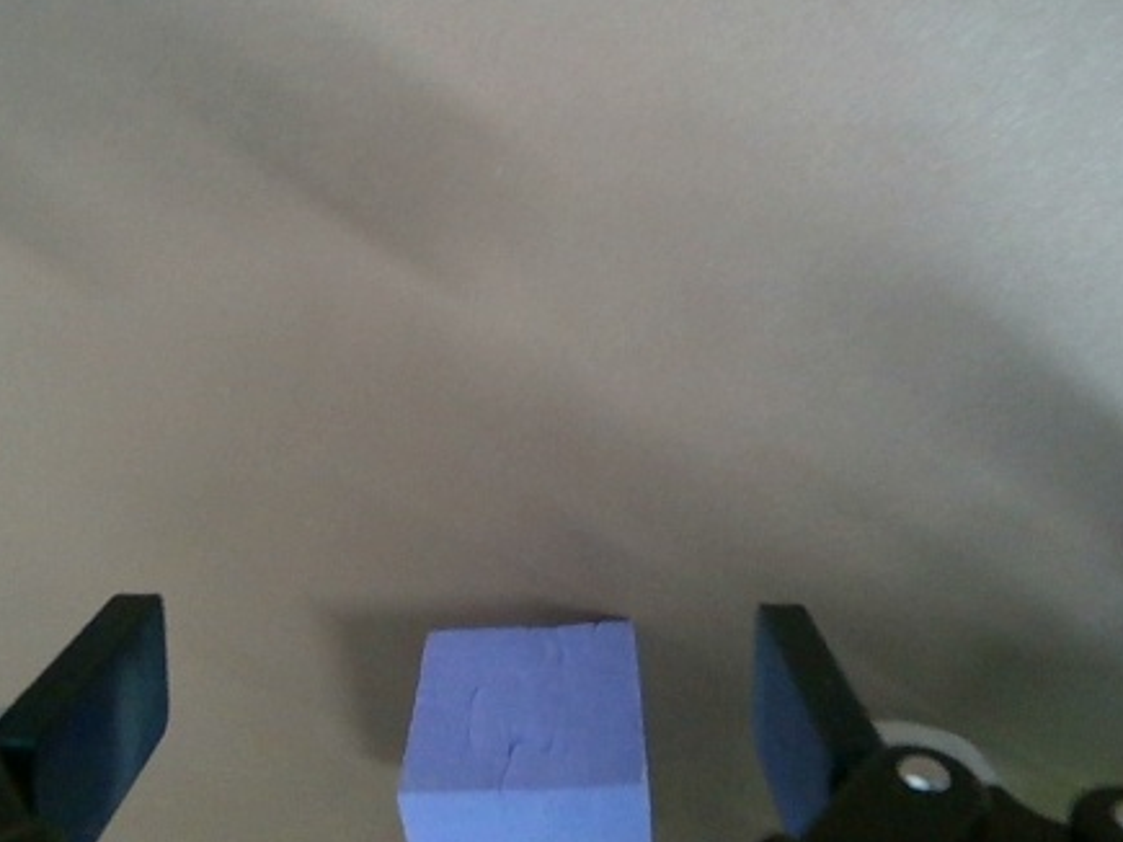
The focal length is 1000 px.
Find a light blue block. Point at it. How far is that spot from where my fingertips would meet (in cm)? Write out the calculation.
Where the fingertips would meet: pixel (461, 653), depth ≈ 16.4 cm
Light blue block: pixel (525, 768), depth ≈ 24.8 cm
Ahead = object depth - fingertip depth = 24.8 - 16.4 = 8.4 cm
Right of the fingertips ≈ 1.1 cm
Down from the fingertips ≈ 6.1 cm
Total distance = sqrt(ahead^2 + right^2 + down^2) = sqrt(8.4^2 + 1.1^2 + 6.1^2) = 10.4 cm
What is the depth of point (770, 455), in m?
0.27
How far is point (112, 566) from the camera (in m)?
0.29
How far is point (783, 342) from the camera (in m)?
0.26
